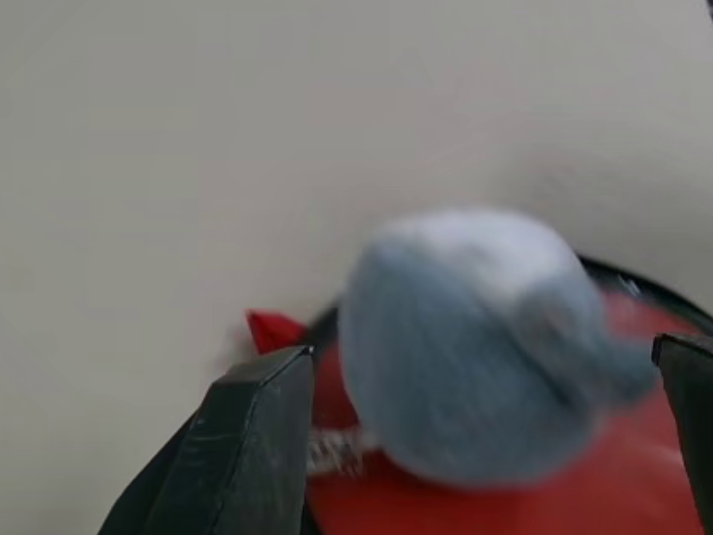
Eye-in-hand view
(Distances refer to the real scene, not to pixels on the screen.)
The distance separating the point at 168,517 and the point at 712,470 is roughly 6.6 cm.
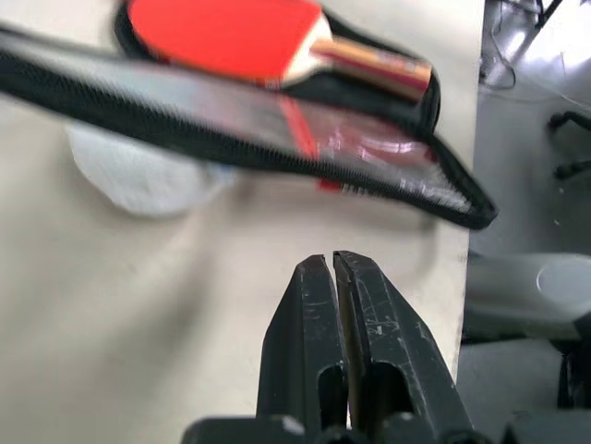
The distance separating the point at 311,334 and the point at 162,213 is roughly 14.0 cm.
